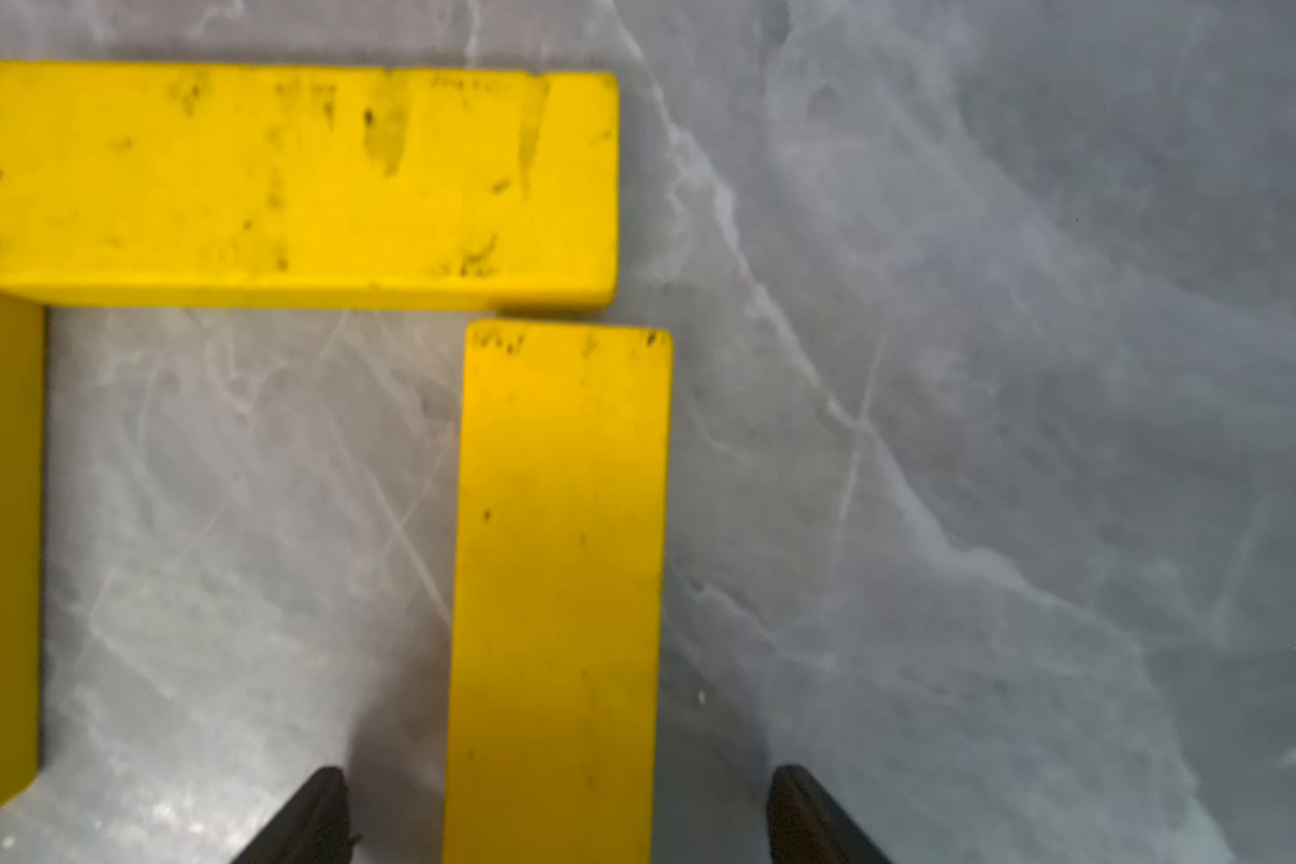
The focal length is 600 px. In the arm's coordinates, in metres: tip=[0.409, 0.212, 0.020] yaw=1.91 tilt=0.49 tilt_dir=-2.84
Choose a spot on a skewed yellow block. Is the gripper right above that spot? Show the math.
Skewed yellow block: pixel (568, 391)
Where the gripper would land: (562, 800)
Error right in the picture ≈ 0.000 m
Error up in the picture ≈ 0.058 m
Picture right, in the arm's axes = (cos(yaw), sin(yaw)) = (cos(1.91), sin(1.91)) = (-0.333, 0.943)
Picture up, in the arm's axes = (-sin(yaw), cos(yaw)) = (-0.943, -0.333)
Move = error right · picture right + error up · picture up = 0.000 · (-0.333, 0.943) + 0.058 · (-0.943, -0.333) = (-0.055, -0.019) m
Target = tip + move = (0.409, 0.212) + (-0.055, -0.019) = (0.354, 0.193) m
Length of the move = √((-0.055)² + (-0.019)²) = 0.058 m
Lined up (within 0.02 m)? 0.058 ≥ 0.02, so no
